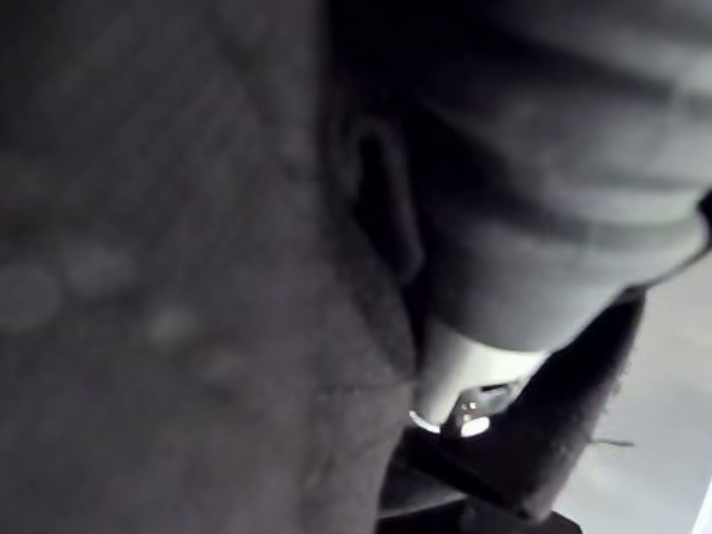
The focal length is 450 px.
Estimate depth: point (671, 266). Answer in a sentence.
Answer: Point (671, 266) sits 6.9 centimetres from the camera.
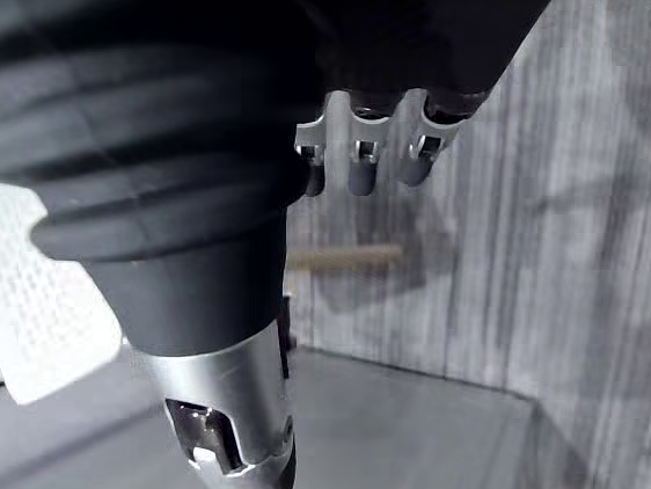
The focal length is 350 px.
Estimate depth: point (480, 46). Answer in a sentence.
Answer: Point (480, 46) sits 7.8 centimetres from the camera.
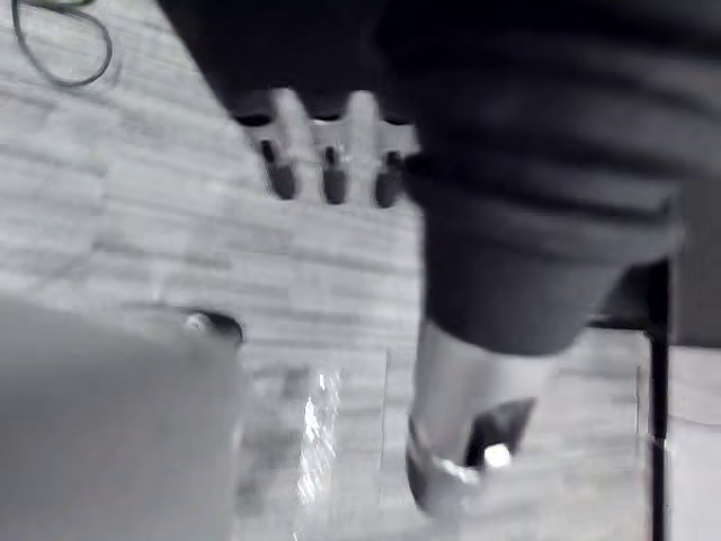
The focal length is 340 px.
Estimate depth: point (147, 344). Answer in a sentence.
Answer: Point (147, 344) sits 11.2 centimetres from the camera.
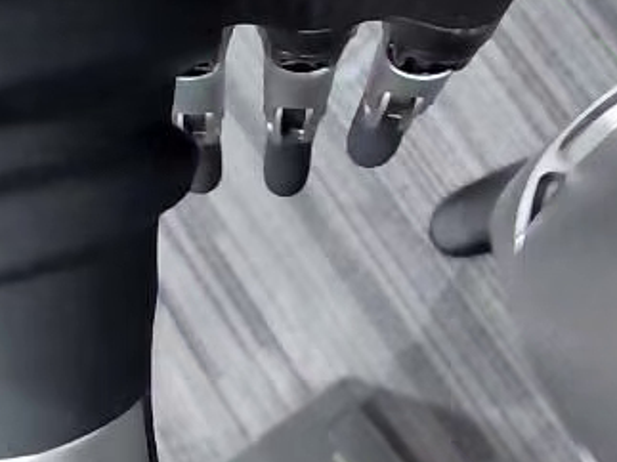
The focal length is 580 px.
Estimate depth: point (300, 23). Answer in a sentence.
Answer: Point (300, 23) sits 9.2 centimetres from the camera.
